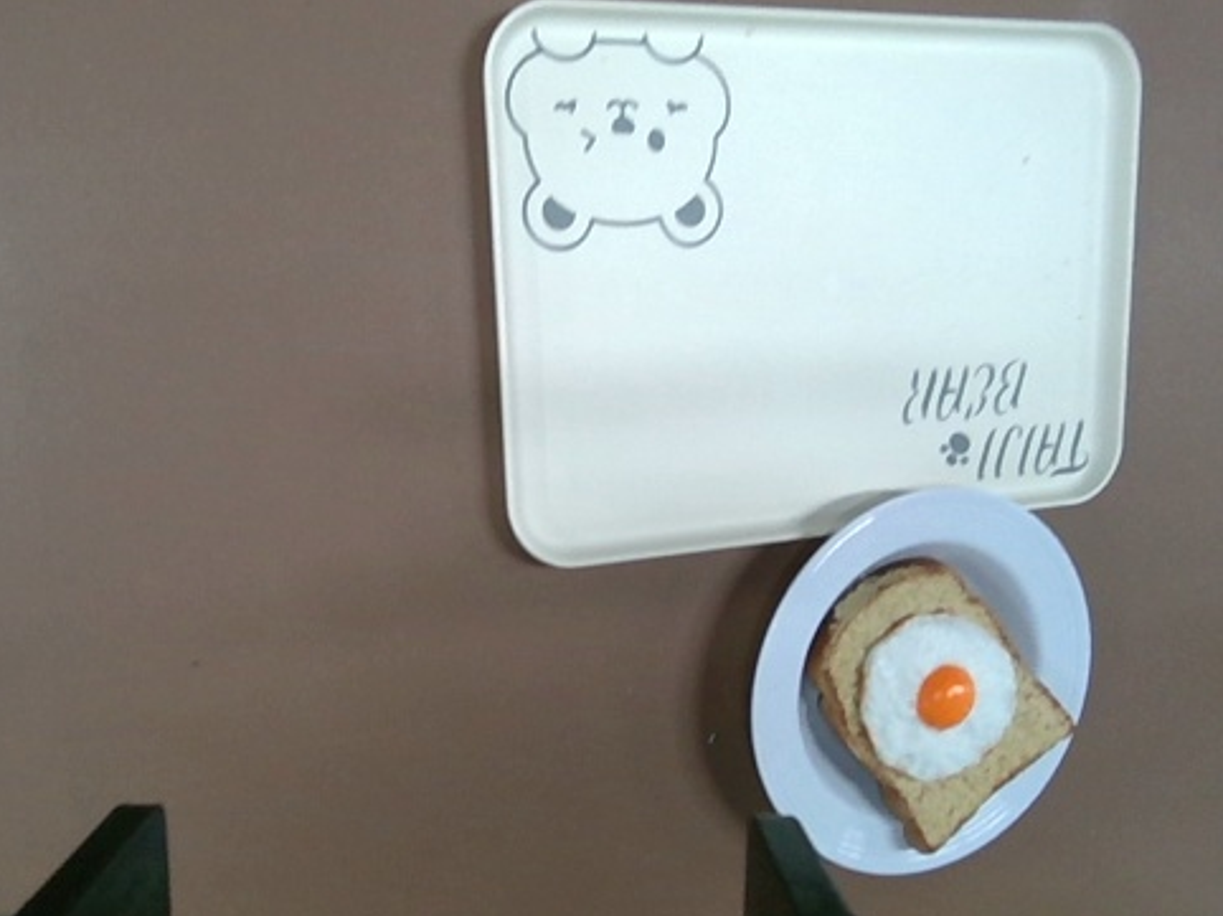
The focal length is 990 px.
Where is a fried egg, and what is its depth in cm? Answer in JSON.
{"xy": [945, 699], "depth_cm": 52.3}
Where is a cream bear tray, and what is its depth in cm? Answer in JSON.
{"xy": [818, 209], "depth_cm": 51.2}
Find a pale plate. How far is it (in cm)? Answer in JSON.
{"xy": [1044, 600], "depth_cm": 55.8}
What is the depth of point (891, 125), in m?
0.52
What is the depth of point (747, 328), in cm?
51.0
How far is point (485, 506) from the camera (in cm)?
48.6
